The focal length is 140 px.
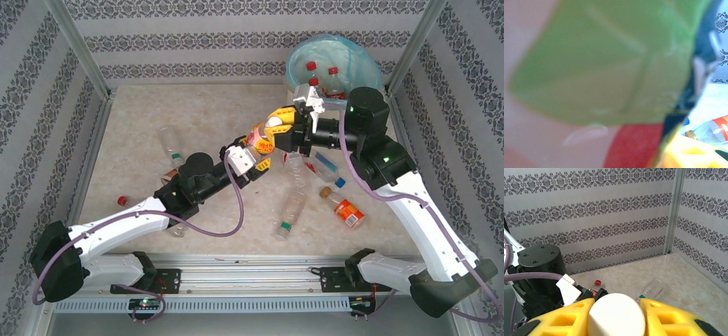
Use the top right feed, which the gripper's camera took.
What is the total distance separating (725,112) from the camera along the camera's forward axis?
0.41m

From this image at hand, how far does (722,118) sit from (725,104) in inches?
5.38

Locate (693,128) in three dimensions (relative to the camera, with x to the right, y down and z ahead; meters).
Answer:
(0.235, 0.127, 0.402)

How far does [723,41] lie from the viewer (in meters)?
0.50

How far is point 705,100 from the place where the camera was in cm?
47.4

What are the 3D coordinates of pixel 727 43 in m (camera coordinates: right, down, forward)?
(0.414, -0.150, 0.494)

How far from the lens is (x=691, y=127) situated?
40.6 cm

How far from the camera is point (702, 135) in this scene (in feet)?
1.14

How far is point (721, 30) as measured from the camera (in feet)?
1.58

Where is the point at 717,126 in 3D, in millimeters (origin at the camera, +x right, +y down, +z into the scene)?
(248, 98, 324)

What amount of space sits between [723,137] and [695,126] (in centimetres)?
8.7

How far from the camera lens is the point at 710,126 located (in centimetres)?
34.1

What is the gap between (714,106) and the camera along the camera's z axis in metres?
0.44

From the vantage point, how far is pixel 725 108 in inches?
16.60
